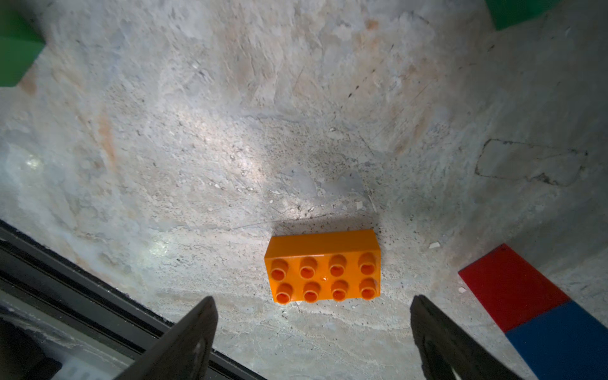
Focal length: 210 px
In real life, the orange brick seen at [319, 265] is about 6.2 cm long.
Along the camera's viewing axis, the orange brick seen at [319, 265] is 12.0 cm out.
